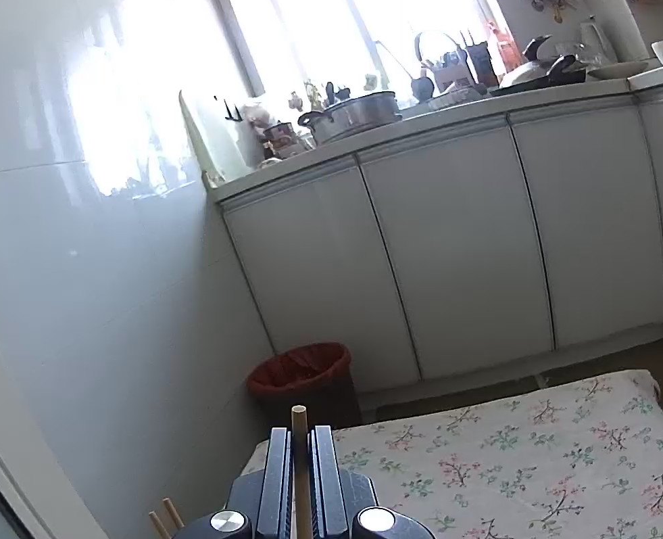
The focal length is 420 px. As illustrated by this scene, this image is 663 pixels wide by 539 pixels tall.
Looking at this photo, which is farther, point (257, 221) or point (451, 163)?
point (257, 221)

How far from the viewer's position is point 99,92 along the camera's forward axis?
72.8 centimetres

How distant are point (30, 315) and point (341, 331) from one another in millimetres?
810

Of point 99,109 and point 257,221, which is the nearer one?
point 99,109

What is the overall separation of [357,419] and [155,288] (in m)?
0.58

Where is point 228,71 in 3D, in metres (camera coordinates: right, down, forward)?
(-0.385, -0.792, 1.476)

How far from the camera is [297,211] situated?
3.534ft

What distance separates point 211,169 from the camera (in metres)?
1.09

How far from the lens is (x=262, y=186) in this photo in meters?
1.08

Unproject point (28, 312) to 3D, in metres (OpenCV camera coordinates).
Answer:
(-0.418, 0.044, 0.464)

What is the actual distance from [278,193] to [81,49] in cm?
62.0

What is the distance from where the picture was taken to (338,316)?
3.687ft

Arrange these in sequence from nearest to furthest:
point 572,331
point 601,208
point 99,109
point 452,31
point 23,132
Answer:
1. point 23,132
2. point 99,109
3. point 601,208
4. point 572,331
5. point 452,31

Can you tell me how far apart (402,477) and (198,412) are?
0.48 meters

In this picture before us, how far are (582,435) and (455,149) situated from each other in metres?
0.74

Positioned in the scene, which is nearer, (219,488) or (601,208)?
(219,488)

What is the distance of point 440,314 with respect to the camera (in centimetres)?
107.1

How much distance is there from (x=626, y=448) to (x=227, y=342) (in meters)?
0.85

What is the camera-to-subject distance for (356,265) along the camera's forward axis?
108.2 centimetres

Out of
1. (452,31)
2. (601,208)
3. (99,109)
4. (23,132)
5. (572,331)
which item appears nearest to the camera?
(23,132)

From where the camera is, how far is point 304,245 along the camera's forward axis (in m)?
1.09

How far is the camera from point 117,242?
695 mm

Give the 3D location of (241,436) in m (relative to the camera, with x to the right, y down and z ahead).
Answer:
(-0.207, 0.383, 0.891)
